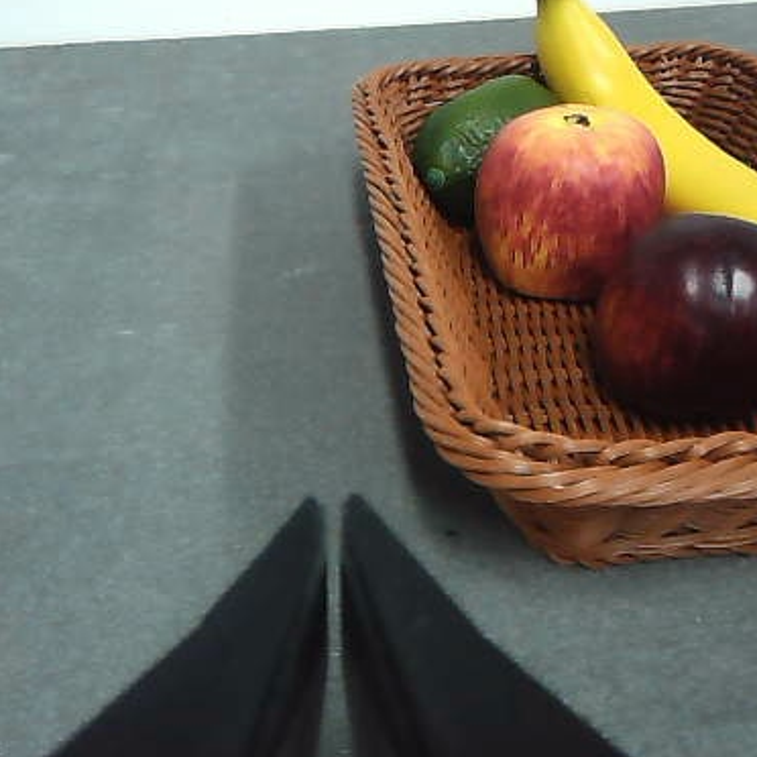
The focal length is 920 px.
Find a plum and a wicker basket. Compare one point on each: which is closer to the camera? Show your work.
Plum: pixel (701, 310), depth: about 26.7 cm
Wicker basket: pixel (646, 485), depth: about 20.8 cm
Depths: 20.8 < 26.7
Closer: wicker basket
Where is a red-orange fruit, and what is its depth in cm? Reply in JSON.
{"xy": [568, 198], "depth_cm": 32.3}
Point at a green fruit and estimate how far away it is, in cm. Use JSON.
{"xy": [473, 135], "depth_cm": 38.6}
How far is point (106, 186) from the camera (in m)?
0.489
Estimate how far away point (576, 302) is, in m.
0.352
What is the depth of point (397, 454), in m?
0.304
